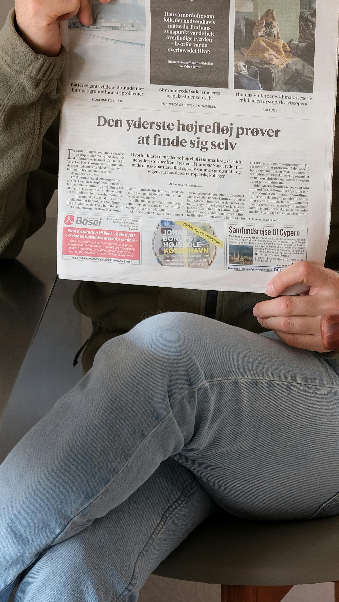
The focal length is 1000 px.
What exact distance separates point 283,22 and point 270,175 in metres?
0.15

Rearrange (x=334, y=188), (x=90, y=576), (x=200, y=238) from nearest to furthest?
(x=90, y=576) → (x=200, y=238) → (x=334, y=188)

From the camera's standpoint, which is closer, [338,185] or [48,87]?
[48,87]

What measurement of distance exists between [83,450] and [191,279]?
0.24 metres

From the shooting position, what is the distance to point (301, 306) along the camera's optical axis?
1012mm

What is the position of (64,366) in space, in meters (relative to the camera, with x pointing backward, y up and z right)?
(-1.65, -0.11, -0.17)

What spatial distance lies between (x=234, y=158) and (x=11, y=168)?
265 mm

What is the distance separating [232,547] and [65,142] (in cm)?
44

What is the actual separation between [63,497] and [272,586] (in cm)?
29

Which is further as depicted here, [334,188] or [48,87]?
[334,188]

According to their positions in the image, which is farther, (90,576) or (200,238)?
(200,238)

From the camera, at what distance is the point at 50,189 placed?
4.21ft

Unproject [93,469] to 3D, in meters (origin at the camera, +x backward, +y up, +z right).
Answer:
(-0.87, -0.15, -0.07)

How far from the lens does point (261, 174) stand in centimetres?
100

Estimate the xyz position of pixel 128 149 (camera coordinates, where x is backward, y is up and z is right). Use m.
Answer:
(-1.02, 0.15, -0.04)

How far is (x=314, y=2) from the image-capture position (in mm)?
963

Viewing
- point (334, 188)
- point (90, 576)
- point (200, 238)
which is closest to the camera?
point (90, 576)

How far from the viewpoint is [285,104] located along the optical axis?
978 millimetres

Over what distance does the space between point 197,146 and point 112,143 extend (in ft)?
0.29

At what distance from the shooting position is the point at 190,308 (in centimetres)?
118

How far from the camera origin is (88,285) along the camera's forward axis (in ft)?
4.11

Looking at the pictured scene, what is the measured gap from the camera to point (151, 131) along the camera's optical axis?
1007mm

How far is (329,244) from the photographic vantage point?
122 cm
